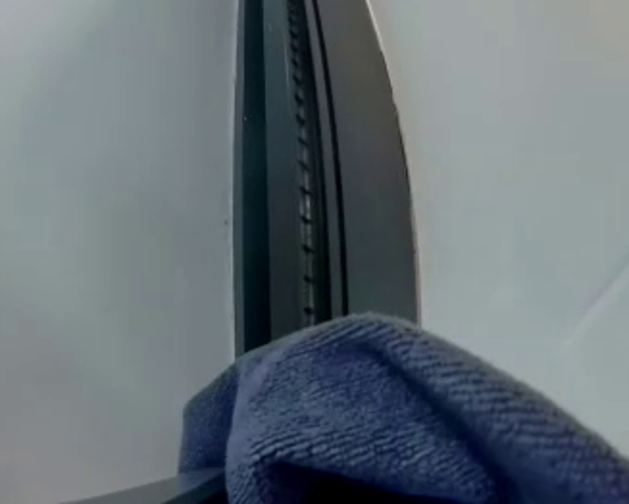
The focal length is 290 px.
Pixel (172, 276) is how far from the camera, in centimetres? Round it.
20cm

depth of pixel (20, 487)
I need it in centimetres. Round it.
10cm

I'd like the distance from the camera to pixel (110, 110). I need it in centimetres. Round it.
21cm

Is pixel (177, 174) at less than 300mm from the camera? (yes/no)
Yes

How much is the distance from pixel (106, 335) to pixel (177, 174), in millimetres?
137mm

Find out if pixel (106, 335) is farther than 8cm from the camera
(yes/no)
Yes

